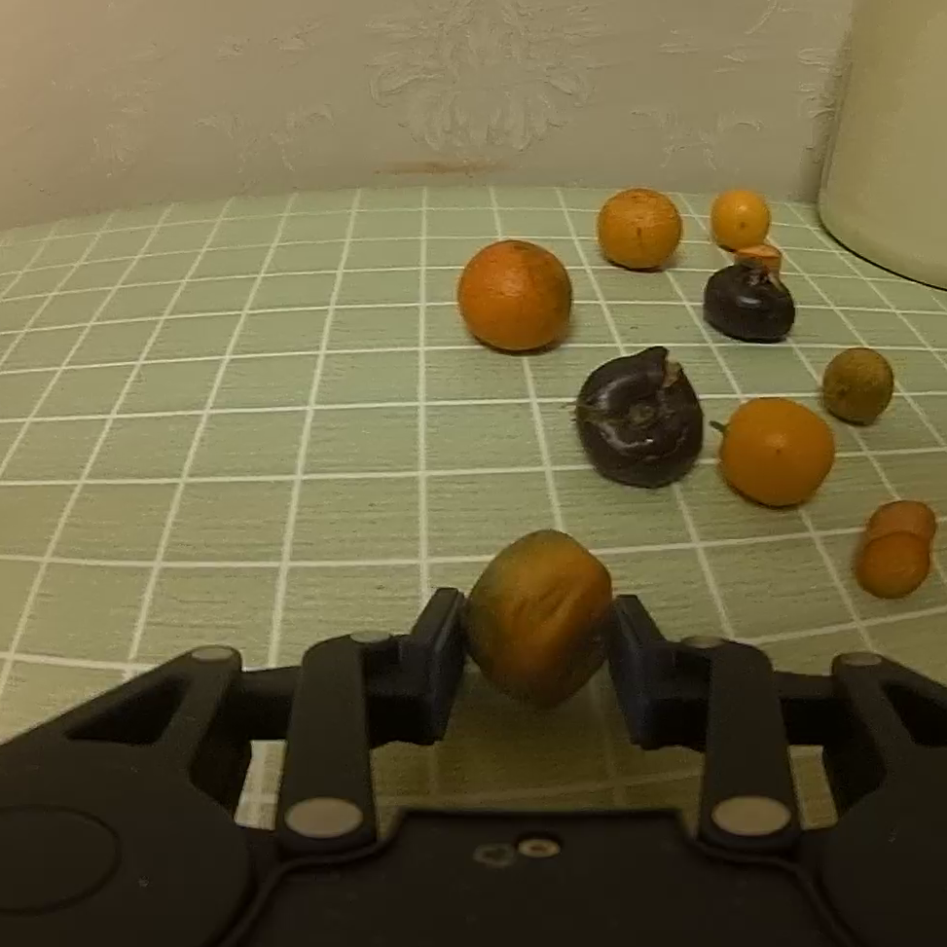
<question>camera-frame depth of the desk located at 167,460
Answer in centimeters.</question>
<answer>Roughly 20.6 centimeters.</answer>
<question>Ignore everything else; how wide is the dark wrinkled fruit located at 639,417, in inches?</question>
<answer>Somewhere near 1.4 inches.</answer>
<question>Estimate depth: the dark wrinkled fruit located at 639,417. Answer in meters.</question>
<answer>Depth: 0.204 meters.</answer>
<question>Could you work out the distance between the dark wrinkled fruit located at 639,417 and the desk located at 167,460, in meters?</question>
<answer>It comes to 0.145 meters.</answer>
